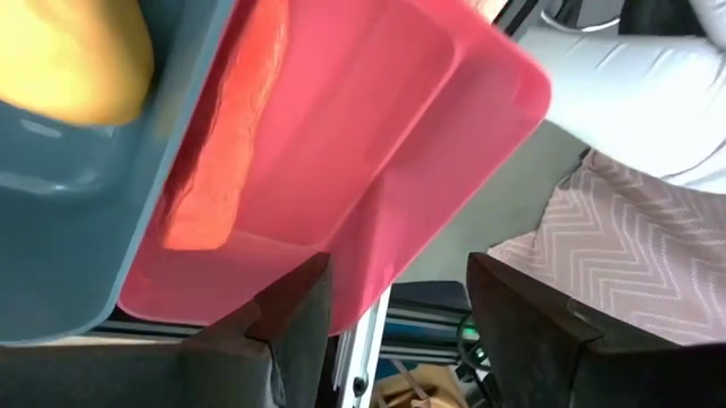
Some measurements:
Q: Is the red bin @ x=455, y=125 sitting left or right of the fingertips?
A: Right, no doubt.
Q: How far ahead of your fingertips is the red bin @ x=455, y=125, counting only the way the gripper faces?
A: 4.1 inches forward.
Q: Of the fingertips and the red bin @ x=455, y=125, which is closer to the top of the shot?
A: The red bin @ x=455, y=125 is nearer the top of the shot than the fingertips.
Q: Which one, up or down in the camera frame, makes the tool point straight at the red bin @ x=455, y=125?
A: Up, in its own frame.
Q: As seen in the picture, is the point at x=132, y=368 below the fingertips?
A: Yes.
